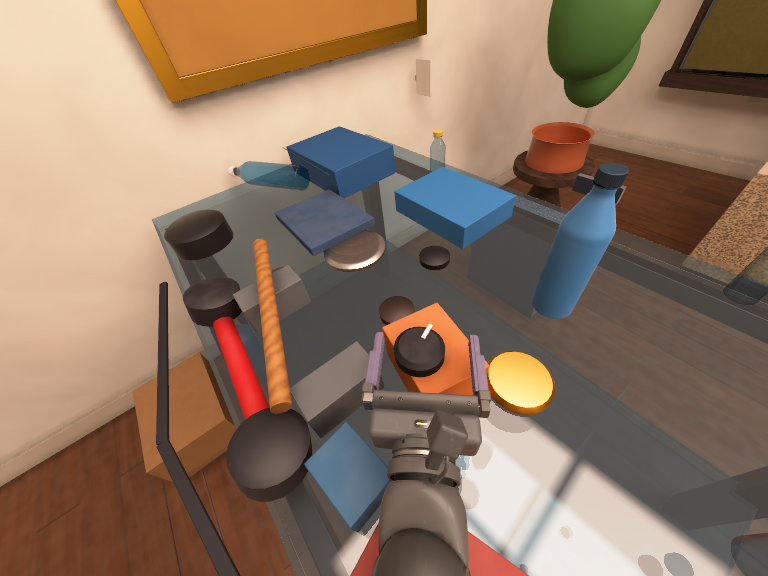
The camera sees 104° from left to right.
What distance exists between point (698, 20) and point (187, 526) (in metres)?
3.483

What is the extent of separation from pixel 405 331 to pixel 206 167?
100.1 centimetres

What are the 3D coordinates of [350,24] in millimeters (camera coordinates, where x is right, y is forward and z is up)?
(-116, 1028, 909)

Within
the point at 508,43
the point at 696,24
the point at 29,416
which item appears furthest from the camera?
the point at 696,24

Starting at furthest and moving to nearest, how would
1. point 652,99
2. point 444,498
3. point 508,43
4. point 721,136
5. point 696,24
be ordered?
1. point 652,99
2. point 721,136
3. point 696,24
4. point 508,43
5. point 444,498

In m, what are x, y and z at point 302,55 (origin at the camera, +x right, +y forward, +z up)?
(-0.269, 0.985, 0.768)

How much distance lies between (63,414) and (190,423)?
0.585m

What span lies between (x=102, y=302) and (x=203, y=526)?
1.050m

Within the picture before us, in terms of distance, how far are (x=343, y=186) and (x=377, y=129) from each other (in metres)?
0.650

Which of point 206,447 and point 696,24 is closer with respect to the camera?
point 206,447

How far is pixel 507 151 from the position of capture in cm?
208.8

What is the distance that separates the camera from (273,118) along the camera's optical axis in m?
1.075

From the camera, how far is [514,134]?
6.671 ft

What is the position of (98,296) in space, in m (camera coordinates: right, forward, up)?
(-0.986, 1.030, -0.029)

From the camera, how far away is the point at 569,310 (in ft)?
1.678

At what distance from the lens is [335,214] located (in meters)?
0.786

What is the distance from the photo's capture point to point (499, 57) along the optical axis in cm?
158.6

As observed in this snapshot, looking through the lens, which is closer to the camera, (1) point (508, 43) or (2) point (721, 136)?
(1) point (508, 43)

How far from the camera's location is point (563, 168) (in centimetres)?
136.5

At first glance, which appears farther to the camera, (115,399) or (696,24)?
(696,24)

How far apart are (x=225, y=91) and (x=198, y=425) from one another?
1.117m

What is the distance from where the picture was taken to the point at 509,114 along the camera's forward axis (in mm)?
1888

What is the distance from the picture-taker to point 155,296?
3.758ft
